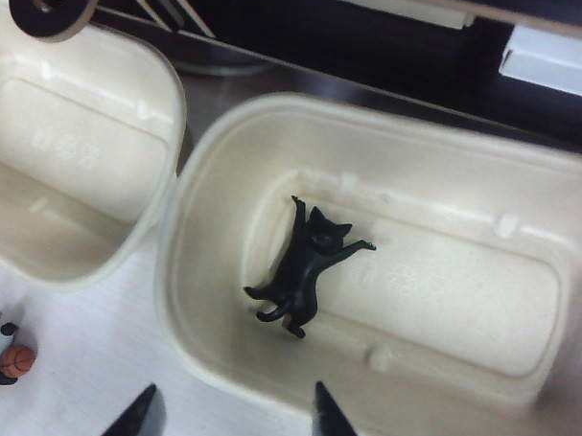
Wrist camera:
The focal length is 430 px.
Operator: Which side of the black doll at pixel (x=305, y=268), left or right in the image, would need padding to protect it from a sideways knock against the orange ball at pixel (x=17, y=361)?
Robot: left
Operator: Copying the photo's arrangement of the orange ball at pixel (x=17, y=361) and the black doll at pixel (x=305, y=268) onto a shelf, which side would the black doll at pixel (x=305, y=268) occupy, left or right?
Robot: right
Operator: In pixel coordinates where y counts downward from the top row, which of the black doll at pixel (x=305, y=268) or the orange ball at pixel (x=17, y=361) has the larger y value?
Robot: the orange ball
